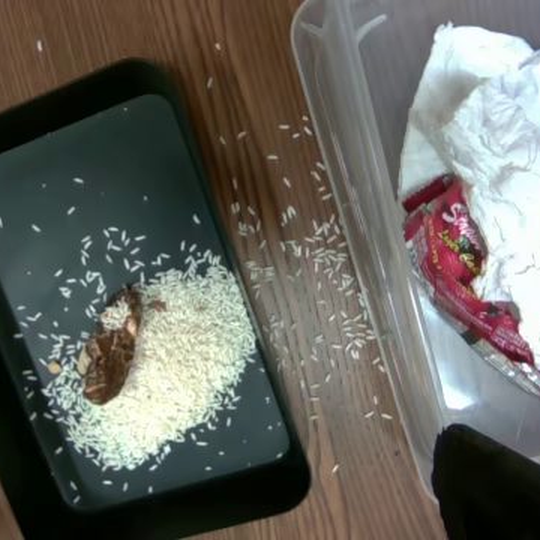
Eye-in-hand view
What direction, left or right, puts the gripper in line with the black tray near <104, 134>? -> left
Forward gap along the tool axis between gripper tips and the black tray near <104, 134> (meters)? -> 0.236 meters
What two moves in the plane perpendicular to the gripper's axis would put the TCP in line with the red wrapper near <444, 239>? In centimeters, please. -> 13.4 centimeters to the right, then 3.0 centimeters down
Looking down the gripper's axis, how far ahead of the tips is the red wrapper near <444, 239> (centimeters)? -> 18.1 centimeters
